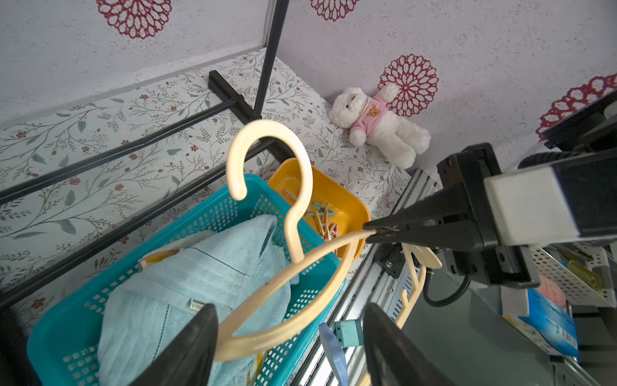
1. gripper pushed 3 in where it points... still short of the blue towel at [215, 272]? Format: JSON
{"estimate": true}
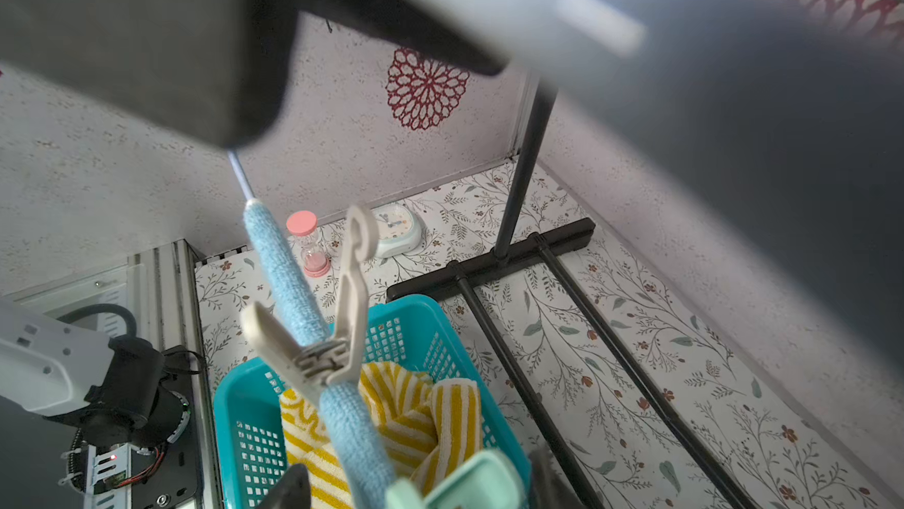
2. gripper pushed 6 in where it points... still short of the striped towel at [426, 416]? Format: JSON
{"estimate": true}
